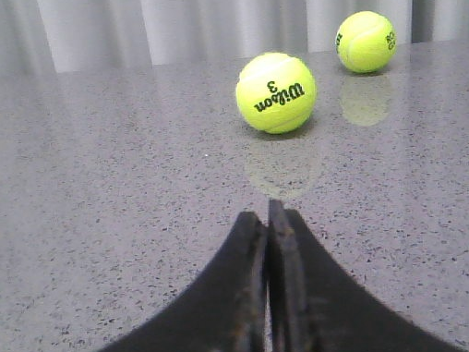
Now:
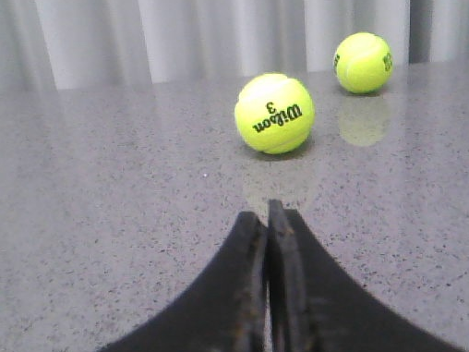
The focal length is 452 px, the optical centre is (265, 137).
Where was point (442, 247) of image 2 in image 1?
[447, 222]
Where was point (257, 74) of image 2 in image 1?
[258, 54]
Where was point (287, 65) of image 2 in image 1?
[288, 46]
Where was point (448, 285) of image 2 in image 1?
[453, 259]
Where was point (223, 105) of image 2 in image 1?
[224, 87]
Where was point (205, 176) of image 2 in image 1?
[206, 156]
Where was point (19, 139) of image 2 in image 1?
[19, 122]
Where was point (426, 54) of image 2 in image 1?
[429, 33]
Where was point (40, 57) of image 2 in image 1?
[38, 40]
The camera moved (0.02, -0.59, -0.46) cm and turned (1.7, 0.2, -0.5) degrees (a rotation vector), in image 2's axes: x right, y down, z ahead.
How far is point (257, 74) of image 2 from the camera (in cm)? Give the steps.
Same point in image 1: (258, 54)
Lens distortion: small
With the camera's turn undone = (258, 54) rotated by (-1.7, -0.2, 0.5) degrees = (257, 68)
Shift in y = 68 − 74 = -6 px, too small to triangulate
Depth ≈ 66.6 cm
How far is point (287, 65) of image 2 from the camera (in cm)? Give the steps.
Same point in image 1: (288, 46)
Lens distortion: small
With the camera's turn undone = (288, 46) rotated by (-1.7, -0.2, 0.5) degrees = (287, 60)
Shift in y = 60 − 65 = -5 px, too small to triangulate
Depth ≈ 68.5 cm
